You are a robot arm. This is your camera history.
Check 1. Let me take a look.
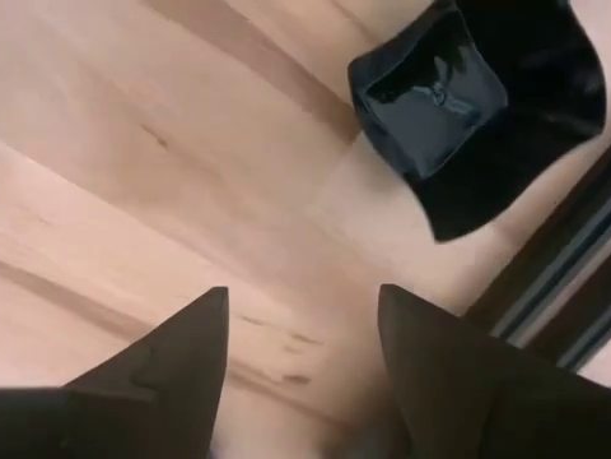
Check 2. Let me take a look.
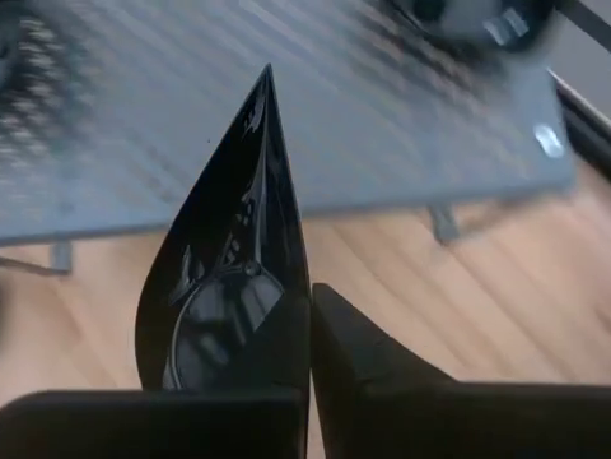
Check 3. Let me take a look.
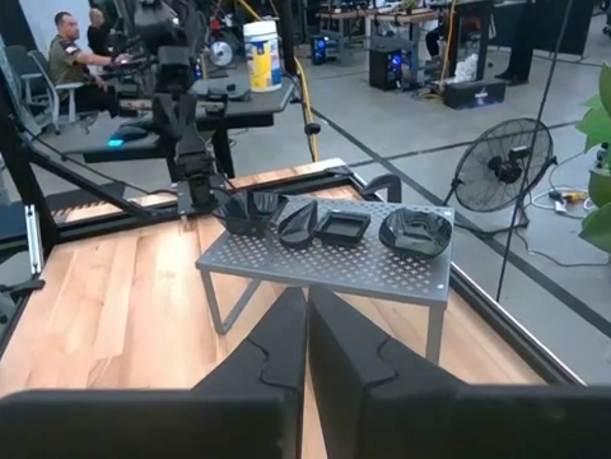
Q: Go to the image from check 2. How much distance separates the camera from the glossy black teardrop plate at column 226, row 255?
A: 111mm
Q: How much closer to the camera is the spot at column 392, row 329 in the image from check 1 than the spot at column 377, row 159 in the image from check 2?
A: 92mm
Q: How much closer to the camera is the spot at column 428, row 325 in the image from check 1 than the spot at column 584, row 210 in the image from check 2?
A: 250mm
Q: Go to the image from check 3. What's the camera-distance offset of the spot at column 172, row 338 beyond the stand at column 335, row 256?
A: 81mm
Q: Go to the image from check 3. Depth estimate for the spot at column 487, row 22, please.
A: 4219mm
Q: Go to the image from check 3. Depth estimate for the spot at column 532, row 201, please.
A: 2578mm
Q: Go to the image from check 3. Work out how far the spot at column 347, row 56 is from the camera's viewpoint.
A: 6344mm
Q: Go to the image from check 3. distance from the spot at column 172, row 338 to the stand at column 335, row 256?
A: 288mm
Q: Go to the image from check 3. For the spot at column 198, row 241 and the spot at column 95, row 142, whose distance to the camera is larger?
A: The spot at column 95, row 142
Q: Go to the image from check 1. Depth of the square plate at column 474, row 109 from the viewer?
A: 187mm
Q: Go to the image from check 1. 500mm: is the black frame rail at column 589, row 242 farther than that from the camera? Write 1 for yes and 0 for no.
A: 0
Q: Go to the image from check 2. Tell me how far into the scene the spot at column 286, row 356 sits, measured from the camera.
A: 66mm
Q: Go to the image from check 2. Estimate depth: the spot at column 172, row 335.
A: 115mm
